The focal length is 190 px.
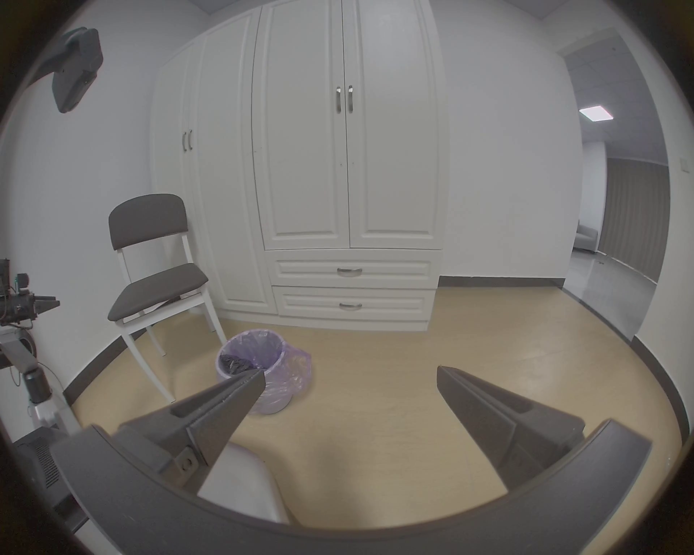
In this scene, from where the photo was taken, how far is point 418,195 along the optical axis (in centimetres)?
66.5

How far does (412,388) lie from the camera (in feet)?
2.09

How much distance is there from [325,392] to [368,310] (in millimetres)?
422

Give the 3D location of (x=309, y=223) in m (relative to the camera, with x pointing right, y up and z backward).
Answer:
(-0.155, 0.226, -0.760)

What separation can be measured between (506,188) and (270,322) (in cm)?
183.1

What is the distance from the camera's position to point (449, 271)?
4.402 feet

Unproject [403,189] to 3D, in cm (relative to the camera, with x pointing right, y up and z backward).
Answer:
(21.6, 34.0, -66.3)

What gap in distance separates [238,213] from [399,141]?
0.75m

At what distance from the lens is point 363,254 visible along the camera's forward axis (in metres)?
0.79

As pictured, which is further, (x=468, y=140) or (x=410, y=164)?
(x=468, y=140)

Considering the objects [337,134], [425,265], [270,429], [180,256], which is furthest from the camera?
[180,256]

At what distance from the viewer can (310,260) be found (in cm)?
82.4

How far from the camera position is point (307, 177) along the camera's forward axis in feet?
2.24

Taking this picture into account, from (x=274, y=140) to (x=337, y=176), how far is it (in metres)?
0.31

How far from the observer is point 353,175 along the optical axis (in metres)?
0.66

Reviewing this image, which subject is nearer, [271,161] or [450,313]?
[271,161]

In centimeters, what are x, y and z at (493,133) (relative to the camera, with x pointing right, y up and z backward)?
(100.9, 99.2, -87.2)

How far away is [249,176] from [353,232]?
519mm

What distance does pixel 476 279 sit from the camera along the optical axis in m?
1.36

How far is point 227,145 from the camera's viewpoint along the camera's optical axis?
637 millimetres

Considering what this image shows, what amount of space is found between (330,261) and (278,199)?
0.35 metres

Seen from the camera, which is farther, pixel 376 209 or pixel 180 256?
pixel 180 256

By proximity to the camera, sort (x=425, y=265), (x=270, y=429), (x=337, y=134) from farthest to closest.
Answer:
1. (x=425, y=265)
2. (x=337, y=134)
3. (x=270, y=429)
